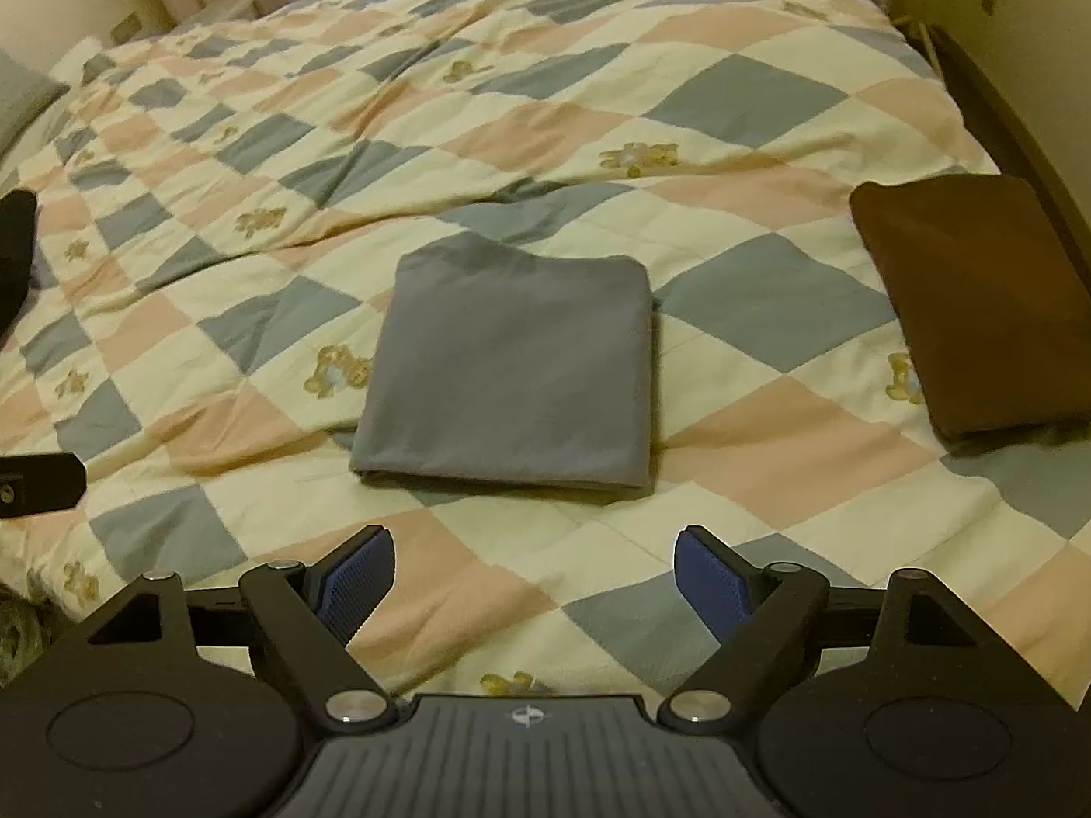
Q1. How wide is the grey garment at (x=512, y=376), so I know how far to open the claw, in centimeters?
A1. roughly 21.7 centimeters

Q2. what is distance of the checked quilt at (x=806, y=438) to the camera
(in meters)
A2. roughly 0.385 meters

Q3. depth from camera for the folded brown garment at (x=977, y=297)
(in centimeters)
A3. roughly 35.7 centimeters

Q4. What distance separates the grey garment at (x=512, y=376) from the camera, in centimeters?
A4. roughly 42.1 centimeters

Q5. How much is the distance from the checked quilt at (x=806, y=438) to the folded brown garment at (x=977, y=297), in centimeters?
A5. roughly 19.1 centimeters

